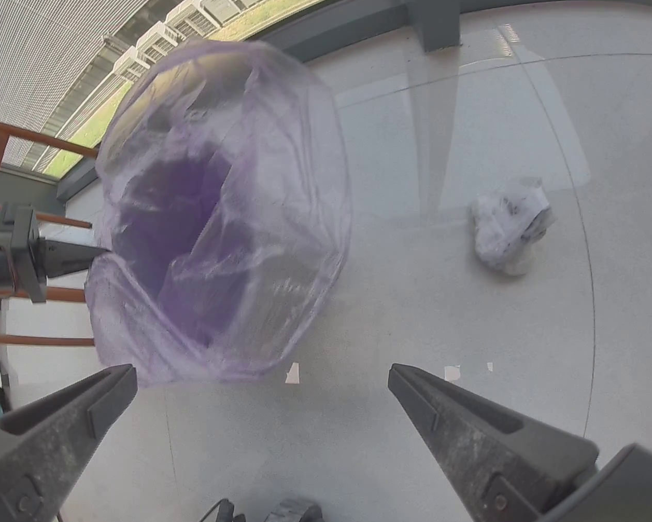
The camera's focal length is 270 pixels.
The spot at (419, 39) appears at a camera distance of 14.3 in.
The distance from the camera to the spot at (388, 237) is 15.0 in.
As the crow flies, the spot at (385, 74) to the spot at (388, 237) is 10.6 in.
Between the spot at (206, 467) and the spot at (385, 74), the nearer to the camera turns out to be the spot at (385, 74).
